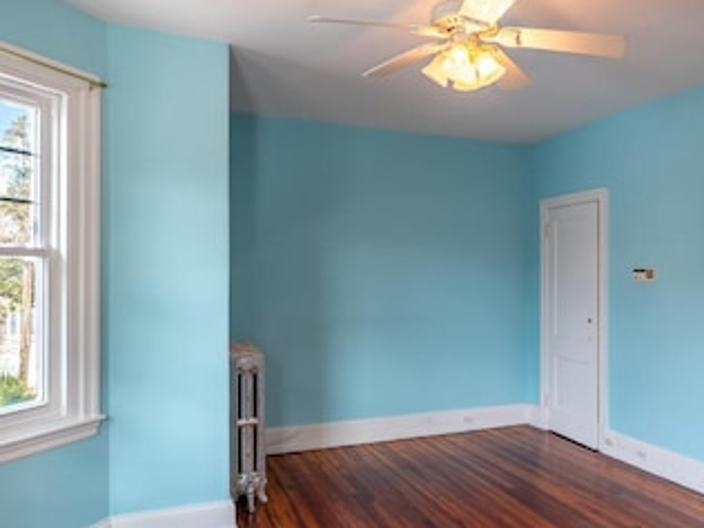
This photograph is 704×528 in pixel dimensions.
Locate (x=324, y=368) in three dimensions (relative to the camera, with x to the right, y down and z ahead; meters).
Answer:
(-0.18, 0.85, 4.64)

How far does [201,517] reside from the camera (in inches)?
121

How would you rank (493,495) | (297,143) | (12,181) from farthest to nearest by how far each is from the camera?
(297,143), (493,495), (12,181)

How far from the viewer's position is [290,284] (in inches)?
182

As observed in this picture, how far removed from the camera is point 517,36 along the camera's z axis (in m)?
2.07

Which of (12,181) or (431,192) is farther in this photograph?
(431,192)

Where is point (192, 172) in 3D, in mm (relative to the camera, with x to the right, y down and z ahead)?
(-780, -471, 3079)

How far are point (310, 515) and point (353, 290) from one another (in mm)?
1899

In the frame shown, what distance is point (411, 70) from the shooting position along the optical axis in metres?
3.33

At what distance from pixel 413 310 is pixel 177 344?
7.55 feet

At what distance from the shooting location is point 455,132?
4799 millimetres

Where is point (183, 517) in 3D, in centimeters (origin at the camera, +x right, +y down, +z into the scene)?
(-82, 131, 306)

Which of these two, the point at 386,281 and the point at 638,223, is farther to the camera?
the point at 386,281

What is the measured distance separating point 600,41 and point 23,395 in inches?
111

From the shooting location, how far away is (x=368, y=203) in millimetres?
4778

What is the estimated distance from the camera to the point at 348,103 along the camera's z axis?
4102 millimetres

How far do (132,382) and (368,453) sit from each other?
2066mm

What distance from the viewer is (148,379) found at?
3.02m

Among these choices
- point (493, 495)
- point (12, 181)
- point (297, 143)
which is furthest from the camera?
point (297, 143)

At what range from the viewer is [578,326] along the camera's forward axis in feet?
14.6

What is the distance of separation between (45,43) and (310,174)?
7.21ft

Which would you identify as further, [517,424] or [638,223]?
[517,424]

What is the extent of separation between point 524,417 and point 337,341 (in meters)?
1.93
